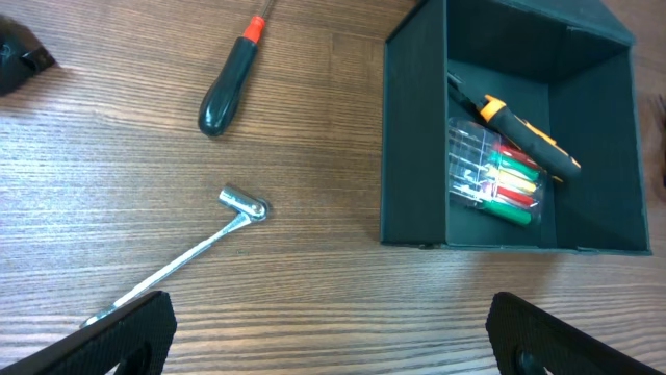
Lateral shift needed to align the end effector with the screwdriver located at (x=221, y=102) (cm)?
Left 7.6 centimetres

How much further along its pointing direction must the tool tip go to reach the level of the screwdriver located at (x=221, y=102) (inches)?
Approximately 6.2 inches

